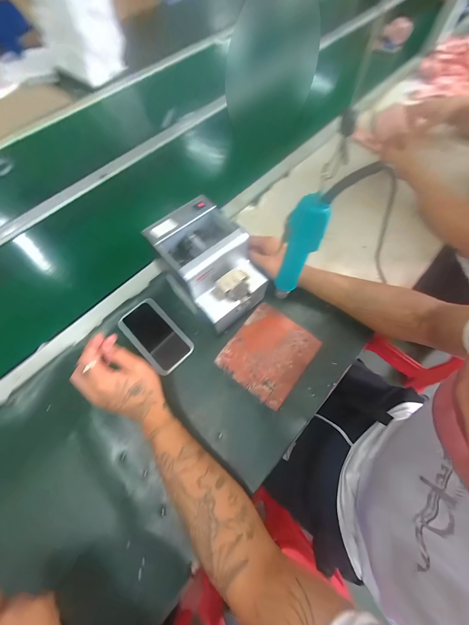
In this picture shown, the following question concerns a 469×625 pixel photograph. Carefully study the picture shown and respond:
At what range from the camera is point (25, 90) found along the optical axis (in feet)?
2.70

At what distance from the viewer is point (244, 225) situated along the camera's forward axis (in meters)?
0.62

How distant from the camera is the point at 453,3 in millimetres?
773

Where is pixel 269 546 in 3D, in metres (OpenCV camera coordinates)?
(0.042, 0.282, 0.291)

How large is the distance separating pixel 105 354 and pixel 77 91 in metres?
0.97

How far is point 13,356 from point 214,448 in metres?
0.46

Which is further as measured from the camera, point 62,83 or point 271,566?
point 62,83

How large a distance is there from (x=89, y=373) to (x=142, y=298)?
189 mm

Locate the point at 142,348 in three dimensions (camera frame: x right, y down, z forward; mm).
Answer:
(-171, 67, 450)

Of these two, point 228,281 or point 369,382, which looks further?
point 369,382

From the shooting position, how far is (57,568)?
1.152 feet

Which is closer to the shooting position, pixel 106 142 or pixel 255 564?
pixel 255 564

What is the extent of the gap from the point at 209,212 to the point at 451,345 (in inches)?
17.26

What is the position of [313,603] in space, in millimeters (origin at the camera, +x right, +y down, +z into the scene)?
(74, 273, 227)

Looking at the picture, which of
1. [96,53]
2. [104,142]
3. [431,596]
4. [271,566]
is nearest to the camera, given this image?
[431,596]

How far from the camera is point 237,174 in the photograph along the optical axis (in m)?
1.46

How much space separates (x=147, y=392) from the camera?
35.2cm

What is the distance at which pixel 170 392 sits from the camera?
43.2 cm

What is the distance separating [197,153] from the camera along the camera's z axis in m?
1.28

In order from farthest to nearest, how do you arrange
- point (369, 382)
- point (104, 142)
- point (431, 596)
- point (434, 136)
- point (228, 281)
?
point (104, 142) > point (434, 136) > point (369, 382) > point (228, 281) > point (431, 596)

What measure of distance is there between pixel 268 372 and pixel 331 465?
0.33 m

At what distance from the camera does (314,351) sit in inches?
16.34

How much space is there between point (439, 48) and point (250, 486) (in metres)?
1.54
